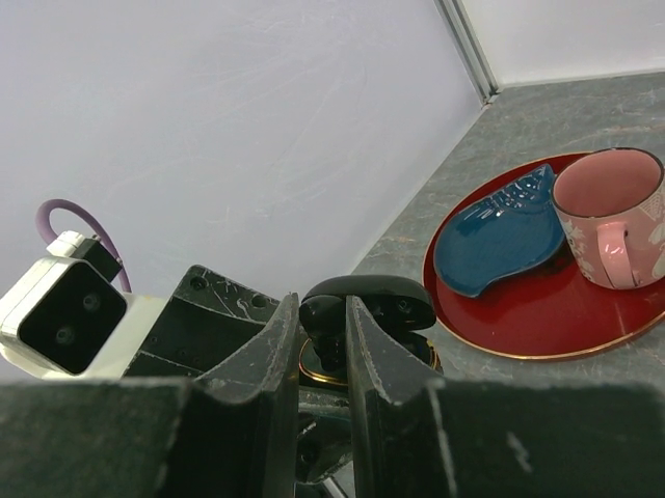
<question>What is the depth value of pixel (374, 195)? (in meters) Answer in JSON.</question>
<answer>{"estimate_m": 0.775}</answer>
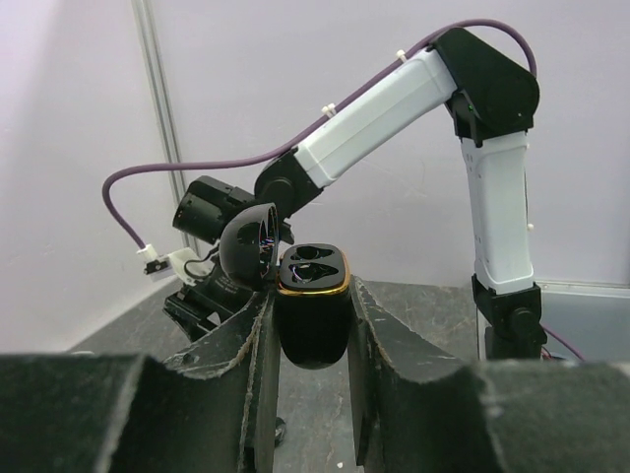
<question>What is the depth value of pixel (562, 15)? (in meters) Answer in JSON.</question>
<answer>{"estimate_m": 0.629}</answer>
